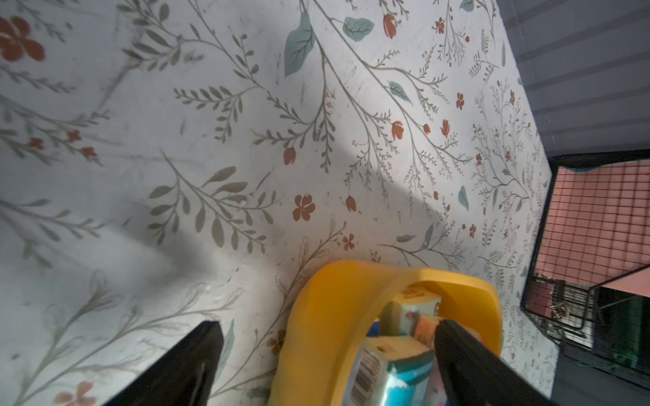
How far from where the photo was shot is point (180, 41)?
10.1 centimetres

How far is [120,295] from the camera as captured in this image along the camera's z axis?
95 millimetres

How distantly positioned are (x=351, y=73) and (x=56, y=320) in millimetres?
187

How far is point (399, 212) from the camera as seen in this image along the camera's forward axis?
19.4 cm

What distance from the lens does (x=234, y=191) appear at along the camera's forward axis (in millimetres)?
118

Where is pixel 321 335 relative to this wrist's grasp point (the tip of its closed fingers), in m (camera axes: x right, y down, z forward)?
(-0.001, 0.009, 0.013)

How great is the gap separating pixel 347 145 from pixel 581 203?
48.8 cm

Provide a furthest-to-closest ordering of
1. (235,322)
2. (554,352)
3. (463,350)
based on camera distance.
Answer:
(554,352) > (235,322) > (463,350)

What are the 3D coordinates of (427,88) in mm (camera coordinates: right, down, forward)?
(93, -97, 205)

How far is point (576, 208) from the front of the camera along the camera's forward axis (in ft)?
1.293

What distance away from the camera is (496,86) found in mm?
284

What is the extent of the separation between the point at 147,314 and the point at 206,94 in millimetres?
97

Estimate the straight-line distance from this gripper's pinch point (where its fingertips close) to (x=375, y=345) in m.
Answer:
0.053

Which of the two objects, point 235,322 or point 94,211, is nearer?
point 94,211

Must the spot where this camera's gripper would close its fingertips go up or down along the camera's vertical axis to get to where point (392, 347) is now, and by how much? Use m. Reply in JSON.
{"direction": "down", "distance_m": 0.030}

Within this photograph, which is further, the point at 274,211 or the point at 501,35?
the point at 501,35

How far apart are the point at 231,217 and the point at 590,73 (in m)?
0.494

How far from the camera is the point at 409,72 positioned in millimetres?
190

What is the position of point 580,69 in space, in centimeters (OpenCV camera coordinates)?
(35.8, -17.5, 31.9)

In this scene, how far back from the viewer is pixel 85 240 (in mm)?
89

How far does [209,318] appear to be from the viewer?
0.115 metres

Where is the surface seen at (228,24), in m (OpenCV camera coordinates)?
(-0.047, -0.082, 0.112)

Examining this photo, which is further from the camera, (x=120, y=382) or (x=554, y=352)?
(x=554, y=352)

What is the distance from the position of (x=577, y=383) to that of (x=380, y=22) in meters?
0.869

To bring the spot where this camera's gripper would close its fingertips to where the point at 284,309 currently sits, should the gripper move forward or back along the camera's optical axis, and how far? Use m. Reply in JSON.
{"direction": "forward", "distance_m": 0.043}

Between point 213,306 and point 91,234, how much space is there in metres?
0.058

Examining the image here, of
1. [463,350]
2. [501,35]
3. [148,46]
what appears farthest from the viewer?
[501,35]
